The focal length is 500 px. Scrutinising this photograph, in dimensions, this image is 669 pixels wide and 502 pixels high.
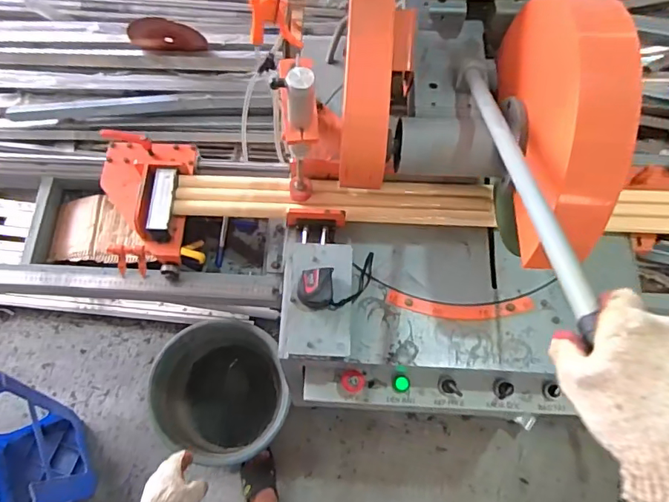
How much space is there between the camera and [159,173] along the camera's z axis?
36.53 inches

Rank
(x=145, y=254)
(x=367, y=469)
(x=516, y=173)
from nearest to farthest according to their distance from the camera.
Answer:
(x=516, y=173) → (x=145, y=254) → (x=367, y=469)

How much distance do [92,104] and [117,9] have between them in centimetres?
46.4

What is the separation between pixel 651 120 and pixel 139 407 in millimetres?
1882

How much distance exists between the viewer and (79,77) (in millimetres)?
1896

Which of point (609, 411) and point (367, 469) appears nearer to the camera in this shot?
point (609, 411)

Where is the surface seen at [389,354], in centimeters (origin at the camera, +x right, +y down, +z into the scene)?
(9.2, 17.9, 84.9)

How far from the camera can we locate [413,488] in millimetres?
1440

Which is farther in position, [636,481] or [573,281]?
[573,281]

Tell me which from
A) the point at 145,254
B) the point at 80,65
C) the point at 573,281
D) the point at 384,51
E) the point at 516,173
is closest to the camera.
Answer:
the point at 573,281

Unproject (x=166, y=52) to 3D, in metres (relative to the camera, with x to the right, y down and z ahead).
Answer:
(-0.623, -0.723, 1.864)

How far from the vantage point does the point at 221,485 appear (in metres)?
1.421

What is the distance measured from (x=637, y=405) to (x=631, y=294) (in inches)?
4.14

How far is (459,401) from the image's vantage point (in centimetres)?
91.0

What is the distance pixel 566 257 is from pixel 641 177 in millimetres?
691

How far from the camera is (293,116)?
2.388 ft

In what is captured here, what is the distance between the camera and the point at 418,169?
2.522ft

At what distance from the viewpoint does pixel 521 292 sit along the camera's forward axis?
903mm

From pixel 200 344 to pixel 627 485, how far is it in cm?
135.3

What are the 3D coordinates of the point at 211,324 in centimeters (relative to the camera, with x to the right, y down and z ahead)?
(-38.5, 23.2, 151.2)

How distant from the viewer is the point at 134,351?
154.0 cm

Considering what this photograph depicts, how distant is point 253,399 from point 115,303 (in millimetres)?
594

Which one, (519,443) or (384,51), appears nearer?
(384,51)
